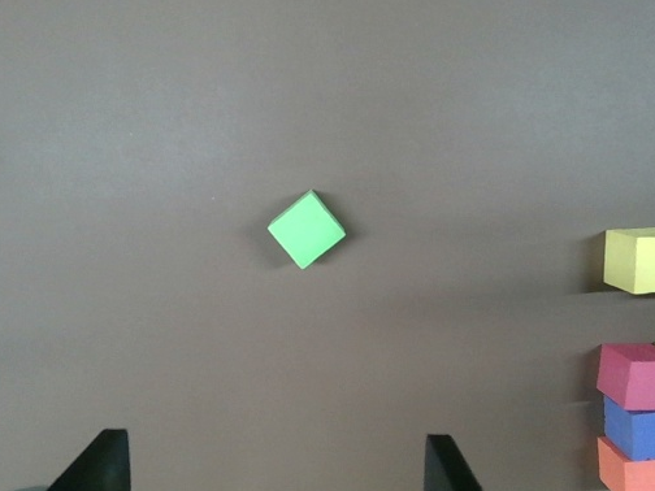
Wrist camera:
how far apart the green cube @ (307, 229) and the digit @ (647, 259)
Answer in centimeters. It's about 36.3 cm.
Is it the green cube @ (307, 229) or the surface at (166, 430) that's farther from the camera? The surface at (166, 430), by depth.
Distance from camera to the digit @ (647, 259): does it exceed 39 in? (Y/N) N
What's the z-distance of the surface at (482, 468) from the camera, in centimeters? 64.6 cm.
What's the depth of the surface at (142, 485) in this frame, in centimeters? That's 64.3 cm.
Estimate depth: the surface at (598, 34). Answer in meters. Looks like 0.578 m.
